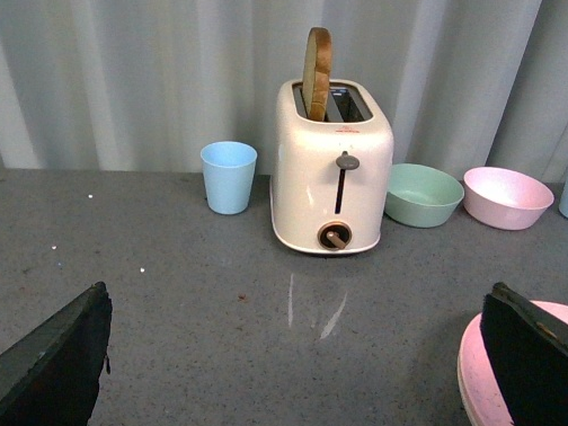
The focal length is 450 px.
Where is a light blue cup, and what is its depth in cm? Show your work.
Position in the image: (228, 178)
Opposite edges: (228, 141), (228, 213)
Apparent size = 213 - 141 = 72 px
Physical size ~ 10.6 cm
Depth = focal length * physical size / apparent size = 450 * 10.6 / 72 = 66.2 cm
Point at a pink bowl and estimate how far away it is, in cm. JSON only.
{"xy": [516, 210], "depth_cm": 60.7}
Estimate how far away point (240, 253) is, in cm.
57.3
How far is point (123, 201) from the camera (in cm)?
67.2
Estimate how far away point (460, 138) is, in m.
0.701
